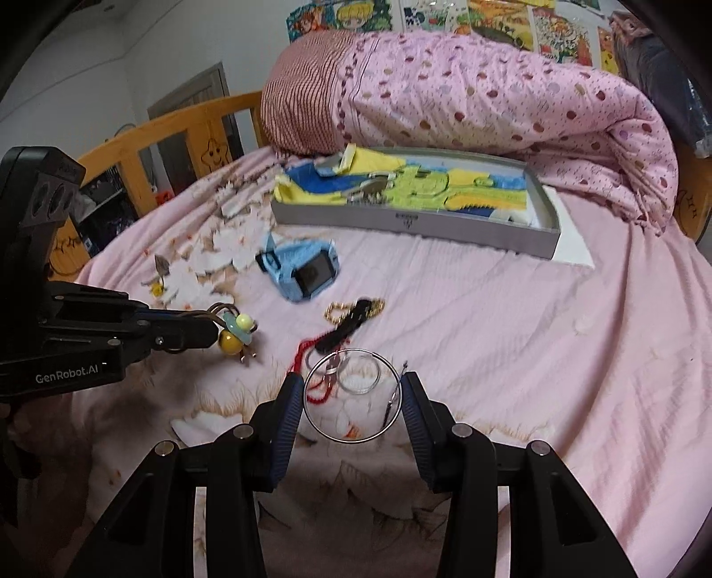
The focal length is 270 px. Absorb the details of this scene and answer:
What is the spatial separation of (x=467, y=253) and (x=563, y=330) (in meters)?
0.12

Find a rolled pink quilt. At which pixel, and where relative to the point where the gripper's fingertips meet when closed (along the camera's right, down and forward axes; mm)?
[489, 98], offset (215, -366, 161)

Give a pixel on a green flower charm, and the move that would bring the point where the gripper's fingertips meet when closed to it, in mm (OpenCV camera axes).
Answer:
[238,327], offset (-73, -25, 35)

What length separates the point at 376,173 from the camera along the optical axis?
43.3 centimetres

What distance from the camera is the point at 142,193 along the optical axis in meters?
0.40

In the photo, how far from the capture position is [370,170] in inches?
17.45

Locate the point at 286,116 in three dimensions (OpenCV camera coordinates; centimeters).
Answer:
(-14.4, -42.8, 48.5)

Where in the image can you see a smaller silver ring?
(360,378)

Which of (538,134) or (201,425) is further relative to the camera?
(538,134)

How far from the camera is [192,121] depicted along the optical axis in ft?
1.43

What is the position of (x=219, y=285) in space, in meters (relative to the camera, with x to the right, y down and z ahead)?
(-0.136, -0.025, 0.259)

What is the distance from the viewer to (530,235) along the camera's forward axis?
0.22 metres

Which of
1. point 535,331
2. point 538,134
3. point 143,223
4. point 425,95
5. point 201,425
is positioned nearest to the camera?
point 201,425

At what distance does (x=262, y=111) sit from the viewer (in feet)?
1.69

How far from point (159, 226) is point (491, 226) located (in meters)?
0.47

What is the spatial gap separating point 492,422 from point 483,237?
0.18 metres

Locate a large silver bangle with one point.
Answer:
(351, 440)

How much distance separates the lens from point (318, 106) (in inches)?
17.40

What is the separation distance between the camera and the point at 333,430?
0.15 m

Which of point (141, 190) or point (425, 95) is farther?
point (141, 190)

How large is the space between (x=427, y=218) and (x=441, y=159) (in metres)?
0.25
